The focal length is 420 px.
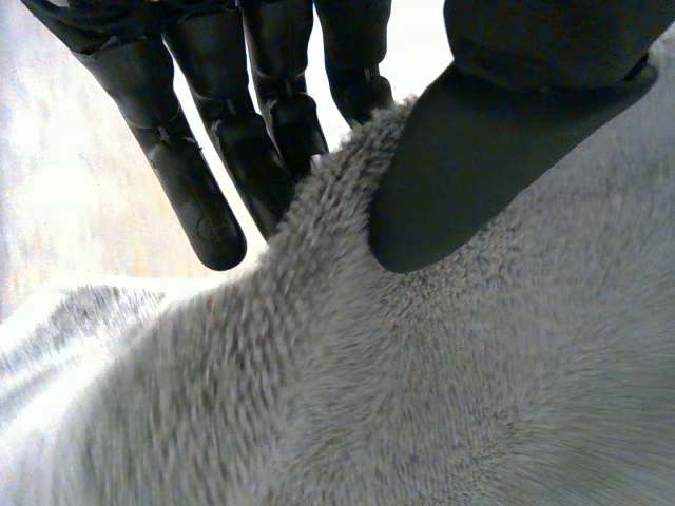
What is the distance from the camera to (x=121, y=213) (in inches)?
29.42

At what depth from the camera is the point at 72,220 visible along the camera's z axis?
2.432 ft

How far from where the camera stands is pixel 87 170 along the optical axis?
2.497 feet

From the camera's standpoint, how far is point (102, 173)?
2.498 feet

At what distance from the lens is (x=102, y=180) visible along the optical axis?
0.759 m

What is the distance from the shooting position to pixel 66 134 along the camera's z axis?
769mm

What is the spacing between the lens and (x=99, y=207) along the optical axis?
2.457ft
